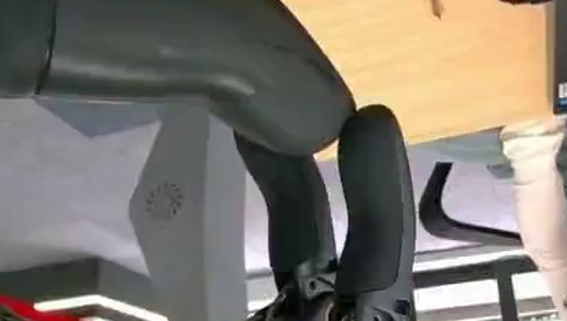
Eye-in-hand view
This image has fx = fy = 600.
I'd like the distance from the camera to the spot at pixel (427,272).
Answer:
377.0 centimetres.
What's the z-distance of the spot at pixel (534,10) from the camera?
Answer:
47.5 centimetres.
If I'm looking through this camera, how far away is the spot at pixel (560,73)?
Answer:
53.2 centimetres.
